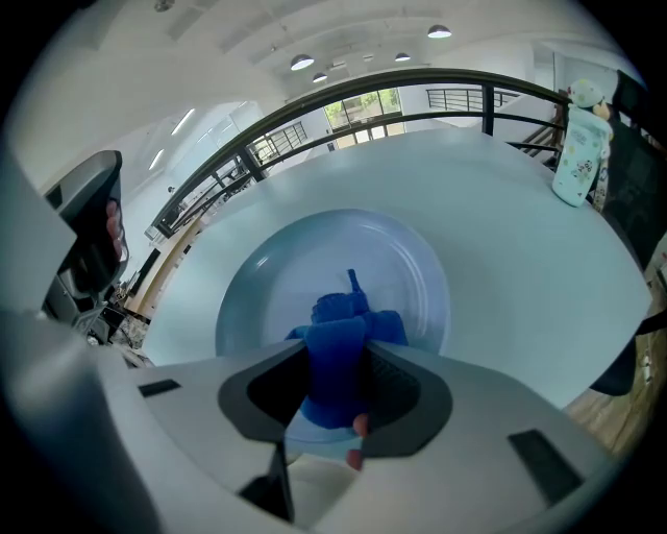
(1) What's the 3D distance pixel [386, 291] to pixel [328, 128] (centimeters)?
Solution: 736.6
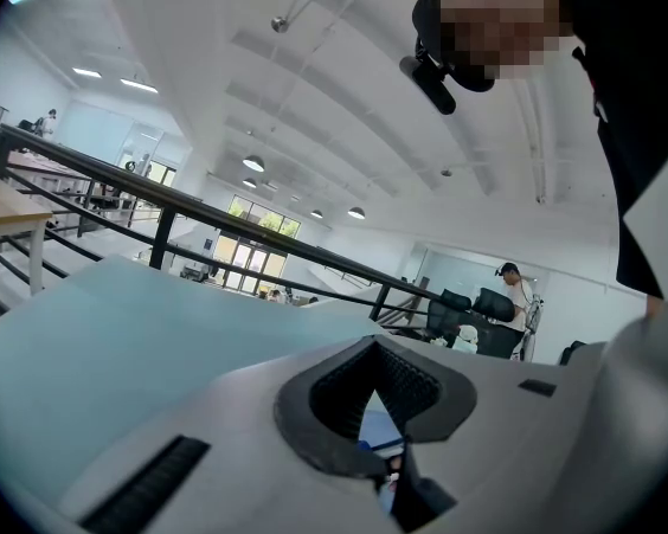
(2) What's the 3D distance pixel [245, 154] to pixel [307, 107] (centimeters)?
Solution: 352.6
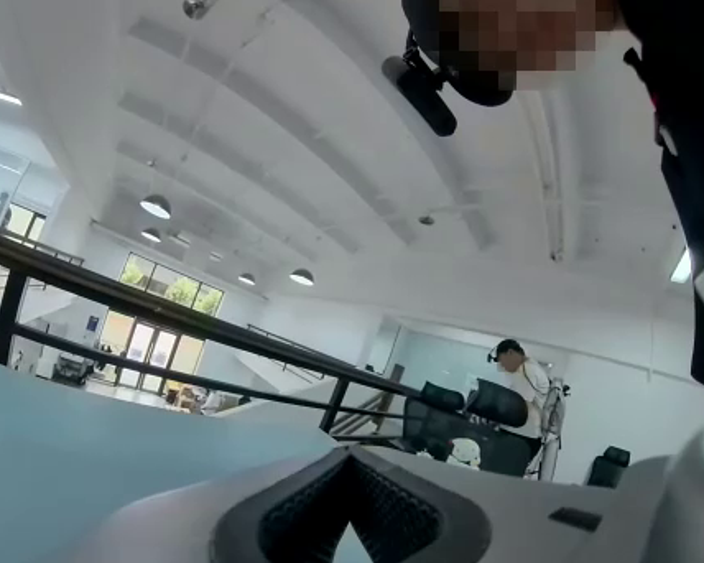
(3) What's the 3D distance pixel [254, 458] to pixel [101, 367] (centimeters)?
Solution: 811.4
